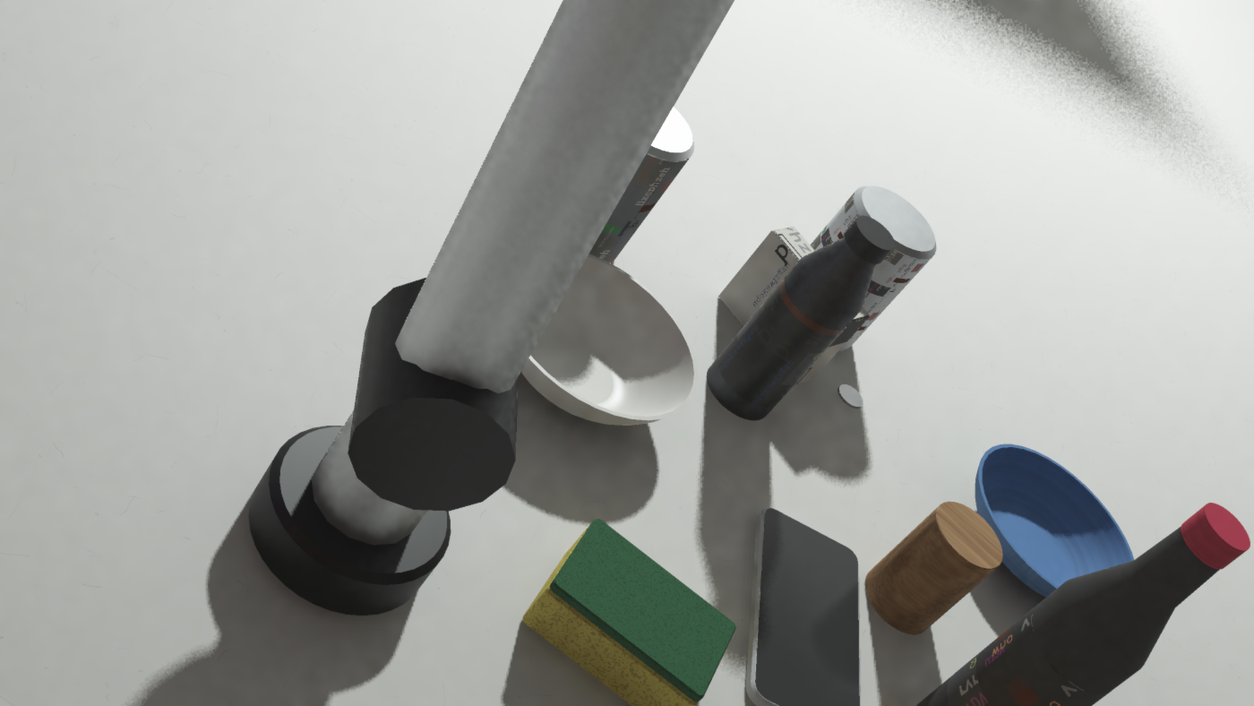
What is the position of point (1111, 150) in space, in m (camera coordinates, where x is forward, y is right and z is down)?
(1.778, 0.572, -0.240)

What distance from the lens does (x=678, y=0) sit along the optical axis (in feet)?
1.753

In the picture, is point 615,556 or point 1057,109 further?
point 1057,109

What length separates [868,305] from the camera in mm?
1106

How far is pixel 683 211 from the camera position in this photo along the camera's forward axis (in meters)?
1.166

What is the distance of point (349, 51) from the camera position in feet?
3.514

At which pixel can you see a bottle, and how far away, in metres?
[1096,624], 0.801 metres

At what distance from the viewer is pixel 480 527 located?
0.826m

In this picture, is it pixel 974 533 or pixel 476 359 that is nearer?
pixel 476 359

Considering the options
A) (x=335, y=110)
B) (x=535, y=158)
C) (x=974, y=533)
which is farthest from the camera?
(x=335, y=110)

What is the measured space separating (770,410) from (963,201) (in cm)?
51.3

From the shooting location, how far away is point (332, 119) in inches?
39.60

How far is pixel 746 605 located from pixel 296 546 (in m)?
0.300

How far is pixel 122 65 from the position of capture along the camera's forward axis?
3.046 feet

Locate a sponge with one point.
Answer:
(630,622)

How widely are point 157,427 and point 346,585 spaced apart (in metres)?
0.131

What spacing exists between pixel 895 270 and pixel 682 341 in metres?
0.196

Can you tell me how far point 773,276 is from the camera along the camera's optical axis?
3.524 feet

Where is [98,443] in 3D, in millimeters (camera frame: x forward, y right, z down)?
(729, -256, 44)
